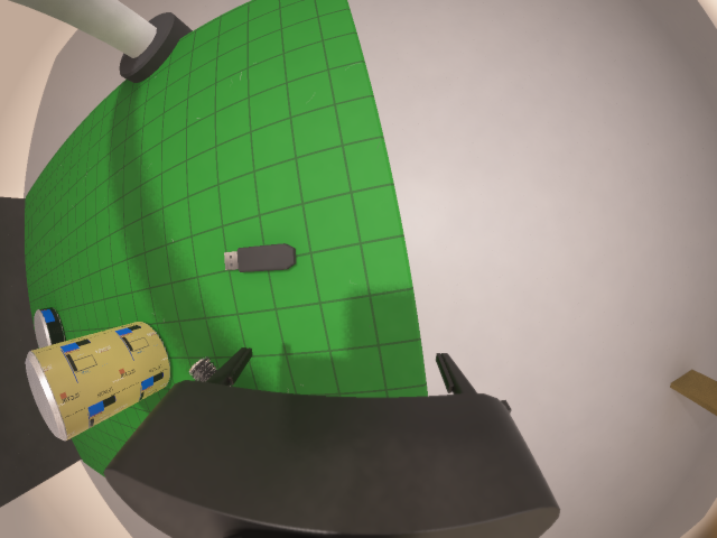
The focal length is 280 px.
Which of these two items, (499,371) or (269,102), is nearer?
(269,102)

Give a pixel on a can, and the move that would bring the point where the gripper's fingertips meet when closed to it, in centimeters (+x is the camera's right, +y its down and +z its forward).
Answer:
(96, 376), offset (-17.0, 3.3, 0.1)

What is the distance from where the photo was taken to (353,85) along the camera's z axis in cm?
16.2

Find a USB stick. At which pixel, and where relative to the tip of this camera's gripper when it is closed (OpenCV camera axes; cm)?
(261, 258), offset (-5.4, -4.6, 4.9)

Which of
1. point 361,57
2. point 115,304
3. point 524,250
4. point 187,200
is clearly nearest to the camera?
point 361,57

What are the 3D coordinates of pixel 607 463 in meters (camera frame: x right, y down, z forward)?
(1.474, 1.149, 0.919)

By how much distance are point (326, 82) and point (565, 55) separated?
1.567 meters

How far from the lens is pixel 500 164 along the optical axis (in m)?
0.976

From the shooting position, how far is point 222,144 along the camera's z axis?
0.592 feet

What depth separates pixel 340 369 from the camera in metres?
0.175

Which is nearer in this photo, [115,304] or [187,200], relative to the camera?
[187,200]

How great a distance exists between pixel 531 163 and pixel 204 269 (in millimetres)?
1198

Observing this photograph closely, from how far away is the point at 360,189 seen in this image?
16.6 cm

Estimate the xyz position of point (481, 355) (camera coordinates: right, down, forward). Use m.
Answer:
(0.495, 0.350, 1.036)

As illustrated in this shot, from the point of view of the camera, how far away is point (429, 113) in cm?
100.9

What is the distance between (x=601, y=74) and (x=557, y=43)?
28.1 centimetres

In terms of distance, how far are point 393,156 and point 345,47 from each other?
941mm

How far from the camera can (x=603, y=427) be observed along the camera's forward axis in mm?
930

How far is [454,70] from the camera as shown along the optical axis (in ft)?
3.190
